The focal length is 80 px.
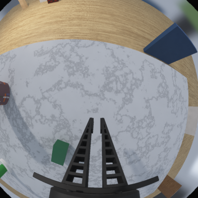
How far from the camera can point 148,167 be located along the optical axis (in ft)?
0.705

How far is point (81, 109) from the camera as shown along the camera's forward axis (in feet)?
0.603

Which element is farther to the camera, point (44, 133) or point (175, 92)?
point (175, 92)

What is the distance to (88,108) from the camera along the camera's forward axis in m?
0.186

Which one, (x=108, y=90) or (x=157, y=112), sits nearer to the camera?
(x=108, y=90)

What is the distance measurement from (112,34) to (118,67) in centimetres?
108.5

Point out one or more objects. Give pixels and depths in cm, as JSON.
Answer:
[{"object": "block", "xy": [59, 152], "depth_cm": 14.0}]

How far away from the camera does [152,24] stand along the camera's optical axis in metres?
1.110

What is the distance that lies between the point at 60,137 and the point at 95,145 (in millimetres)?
90

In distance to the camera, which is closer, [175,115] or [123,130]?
[123,130]

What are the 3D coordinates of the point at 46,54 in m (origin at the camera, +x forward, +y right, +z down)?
(0.172, -0.146, -0.124)

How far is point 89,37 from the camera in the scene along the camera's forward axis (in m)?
0.848

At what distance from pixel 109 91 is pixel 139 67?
12.4cm

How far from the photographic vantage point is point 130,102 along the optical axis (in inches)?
8.01

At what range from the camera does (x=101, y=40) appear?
87.0 centimetres

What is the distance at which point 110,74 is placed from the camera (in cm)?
19.7

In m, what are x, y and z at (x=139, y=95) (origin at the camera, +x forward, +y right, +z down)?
(0.209, 0.113, -0.009)

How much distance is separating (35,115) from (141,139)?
1.020 feet
